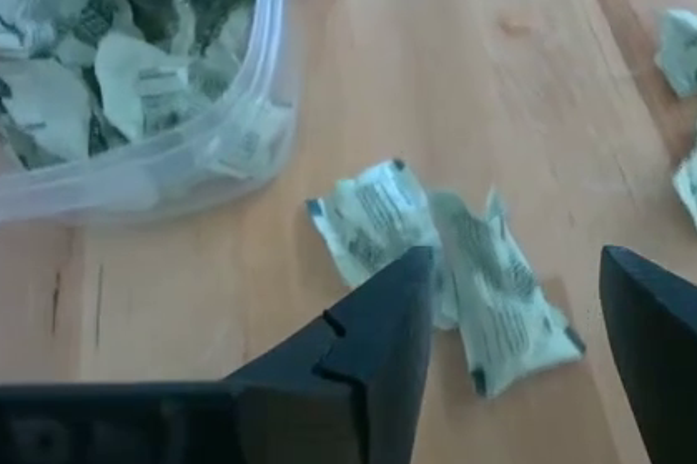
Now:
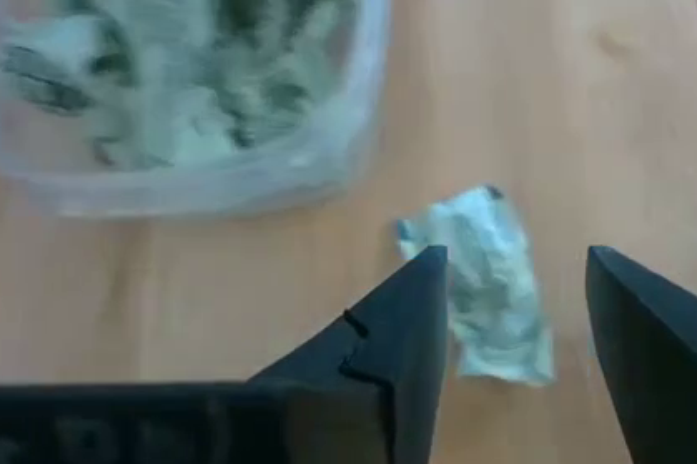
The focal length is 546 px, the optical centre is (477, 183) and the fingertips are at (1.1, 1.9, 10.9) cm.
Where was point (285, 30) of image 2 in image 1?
[194, 38]
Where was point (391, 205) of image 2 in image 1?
[307, 187]
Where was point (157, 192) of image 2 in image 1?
[74, 188]
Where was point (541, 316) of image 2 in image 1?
[445, 268]
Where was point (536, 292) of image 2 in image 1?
[439, 246]
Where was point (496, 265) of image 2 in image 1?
[400, 226]
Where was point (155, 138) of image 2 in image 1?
[69, 138]
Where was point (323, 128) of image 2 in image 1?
[224, 108]
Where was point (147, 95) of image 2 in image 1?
[57, 96]
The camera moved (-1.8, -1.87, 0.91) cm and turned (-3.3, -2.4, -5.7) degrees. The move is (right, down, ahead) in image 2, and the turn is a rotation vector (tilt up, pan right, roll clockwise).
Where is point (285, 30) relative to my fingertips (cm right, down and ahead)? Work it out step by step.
In image 1: (194, 38)
Lens distortion: small
With the camera's turn undone = (194, 38) rotated by (3.3, 2.4, 5.7) degrees = (235, -19)
Parallax in x = 235 - 285 = -50 px
Pixels from centre = 235 - 477 = -242 px
Depth = (focal length × move right - pixels from centre × move ahead) / parallax = (546 × (-1.8) - (-242) × 0.91) / (-50) = (-982.8 - (-220.22)) / (-50) = -762.58 / (-50) = 15.3 cm
Right of the camera = (x - centre x) × depth / focal length = (285 - 477) × 15.3 / 546 = -5.4 cm
Down from the camera = (y - centre y) × depth / focal length = (30 - 183) × 15.3 / 546 = -4.3 cm
Offset = (right, down, depth) - fingertips = (-5.4, -4.3, 15.3) - (1.1, 1.9, 10.9) = (-6.5, -6.2, 4.4) cm
Between the fingers? no
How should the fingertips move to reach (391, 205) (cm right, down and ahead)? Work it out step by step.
In image 1: (307, 187)
Lens distortion: small
With the camera's turn undone = (307, 187) rotated by (3.3, 2.4, 5.7) degrees = (333, 140)
Parallax in y = 140 - 205 = -65 px
Pixels from centre = 140 - 183 = -43 px
Depth = (focal length × move down - pixels from centre × move ahead) / parallax = (546 × (-1.87) - (-43) × 0.91) / (-65) = (-1021.02 - (-39.13)) / (-65) = -981.89 / (-65) = 15.1 cm
Right of the camera = (x - centre x) × depth / focal length = (391 - 477) × 15.1 / 546 = -2.4 cm
Down from the camera = (y - centre y) × depth / focal length = (205 - 183) × 15.1 / 546 = 0.6 cm
Offset = (right, down, depth) - fingertips = (-2.4, 0.6, 15.1) - (1.1, 1.9, 10.9) = (-3.5, -1.3, 4.2) cm
Between the fingers? no
